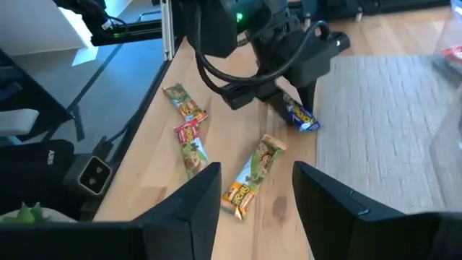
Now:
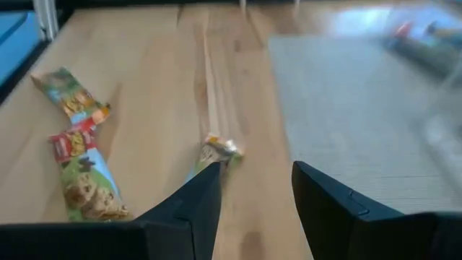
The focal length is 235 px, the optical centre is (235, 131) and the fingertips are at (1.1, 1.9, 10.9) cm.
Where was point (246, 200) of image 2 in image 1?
[281, 177]
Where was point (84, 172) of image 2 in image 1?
[193, 151]
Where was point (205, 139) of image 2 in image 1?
[262, 138]
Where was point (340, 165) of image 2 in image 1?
[351, 165]
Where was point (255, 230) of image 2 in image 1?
[284, 195]
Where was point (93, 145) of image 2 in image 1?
[197, 136]
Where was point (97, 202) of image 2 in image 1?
[200, 167]
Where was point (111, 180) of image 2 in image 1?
[206, 157]
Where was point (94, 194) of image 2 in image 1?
[198, 163]
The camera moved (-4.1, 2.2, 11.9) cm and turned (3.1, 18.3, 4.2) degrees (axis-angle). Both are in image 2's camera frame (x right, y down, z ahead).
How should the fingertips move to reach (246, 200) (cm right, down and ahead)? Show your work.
Match in image 1: (281, 177)
Lens distortion: small
Without the rotation = (281, 177) rotated by (-3.1, -18.3, -4.2) degrees = (209, 189)
Shift in x = 209 - 246 = -37 px
Pixels from centre = 209 - 235 = -26 px
Depth = (focal length * move right - pixels from centre * move ahead) / shift = (235 * (-4.1) - (-26) * 11.9) / (-37) = (-963.5 - (-309.4)) / (-37) = -654.1 / (-37) = 17.7 cm
Right of the camera = (x - centre x) * depth / focal length = (246 - 235) * 17.7 / 235 = 0.8 cm
Down from the camera = (y - centre y) * depth / focal length = (200 - 131) * 17.7 / 235 = 5.2 cm
Offset = (right, down, depth) - fingertips = (0.8, 5.2, 17.7) - (1.1, 1.9, 10.9) = (-0.3, 3.3, 6.8) cm
Would the fingertips close on that exact spot? no
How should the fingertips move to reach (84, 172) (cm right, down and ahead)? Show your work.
Match in image 1: (193, 151)
Lens distortion: small, but the parallax is too slight for a reliable depth
Depth ~ 18.4 cm
Right of the camera ~ -12.0 cm
Down from the camera ~ 3.3 cm
Offset = (right, down, depth) - fingertips = (-12.0, 3.3, 18.4) - (1.1, 1.9, 10.9) = (-13.1, 1.4, 7.5) cm
Would the fingertips close on that exact spot? no
